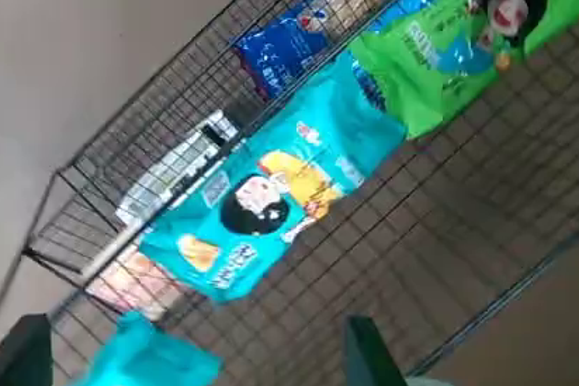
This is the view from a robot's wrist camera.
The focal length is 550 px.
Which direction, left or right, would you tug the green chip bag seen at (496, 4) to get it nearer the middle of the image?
left

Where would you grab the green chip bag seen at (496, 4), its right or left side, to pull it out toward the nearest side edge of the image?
right

